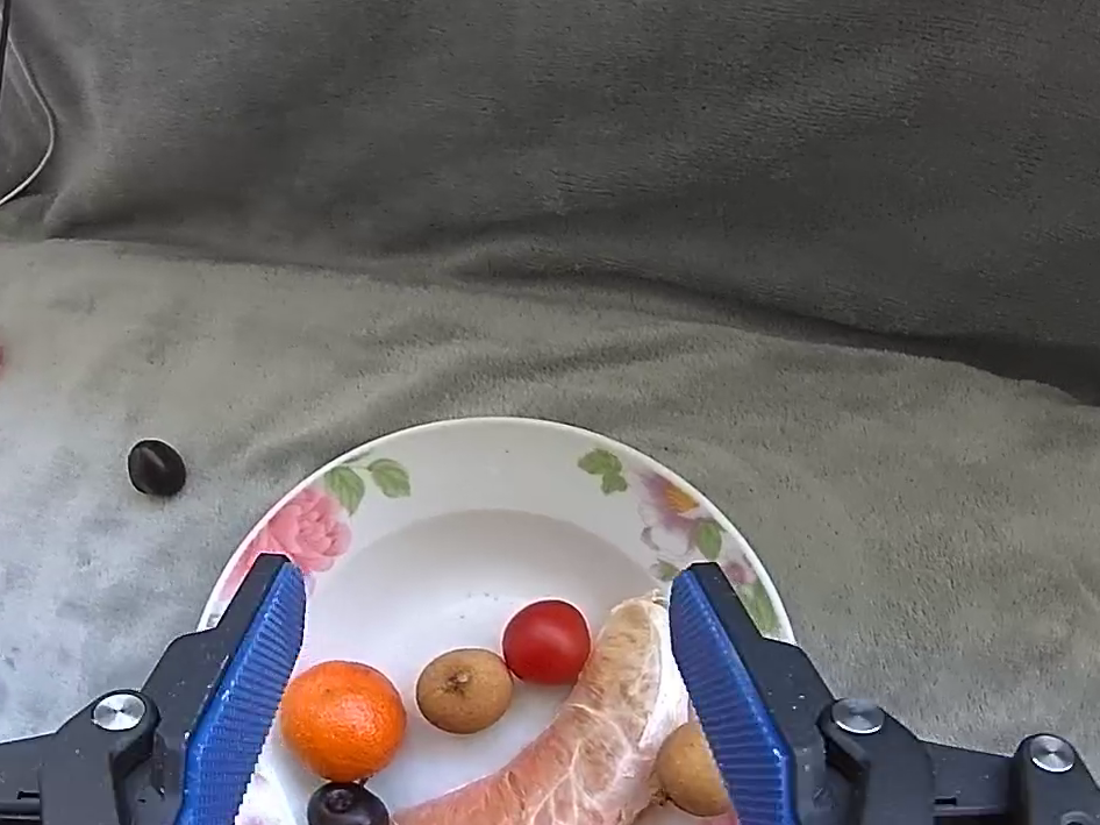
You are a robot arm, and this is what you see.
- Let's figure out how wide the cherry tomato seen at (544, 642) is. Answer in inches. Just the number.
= 1.0
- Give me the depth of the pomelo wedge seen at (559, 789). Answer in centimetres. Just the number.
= 16.8
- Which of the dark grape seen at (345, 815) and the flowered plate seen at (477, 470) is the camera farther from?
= flowered plate
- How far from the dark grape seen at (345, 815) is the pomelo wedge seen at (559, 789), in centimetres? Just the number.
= 6.1
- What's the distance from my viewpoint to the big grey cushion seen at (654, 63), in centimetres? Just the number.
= 17.7
